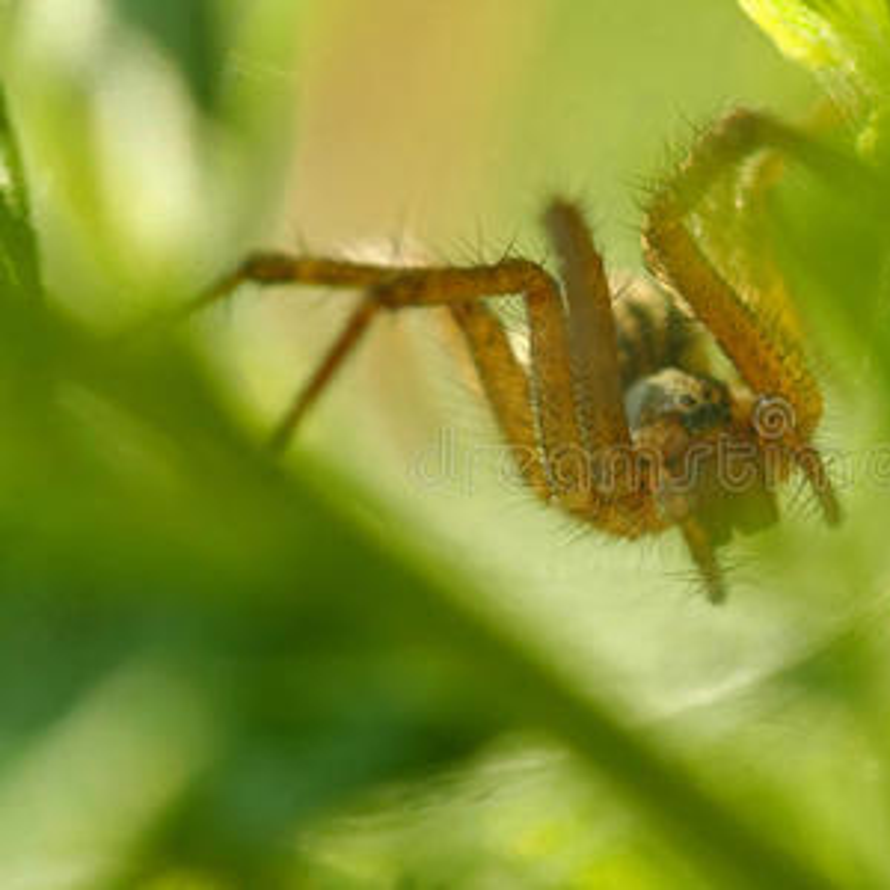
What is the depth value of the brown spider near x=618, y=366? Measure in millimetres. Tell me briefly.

It's about 70 mm away.

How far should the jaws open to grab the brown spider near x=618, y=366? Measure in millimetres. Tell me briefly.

It's about 15 mm across.

